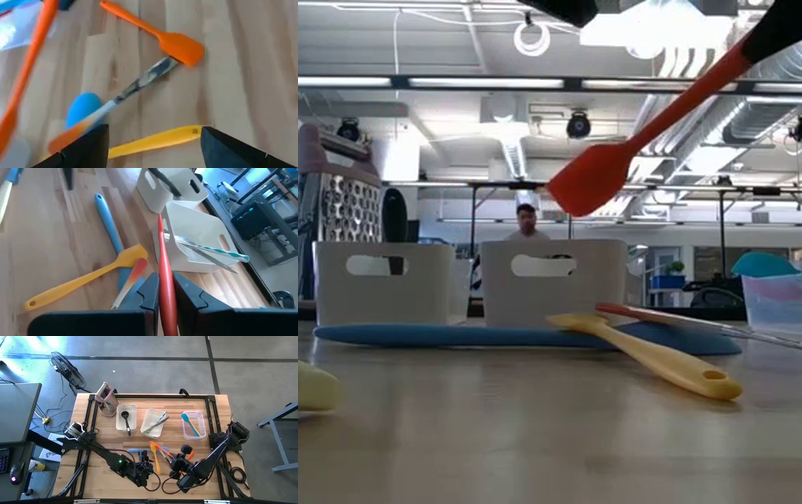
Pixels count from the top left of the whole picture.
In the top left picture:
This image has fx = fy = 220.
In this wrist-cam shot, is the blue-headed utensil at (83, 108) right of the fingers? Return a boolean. false
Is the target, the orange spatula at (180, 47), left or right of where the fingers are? right
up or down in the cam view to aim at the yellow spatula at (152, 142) down
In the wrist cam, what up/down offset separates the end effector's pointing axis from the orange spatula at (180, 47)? 2.2 cm up
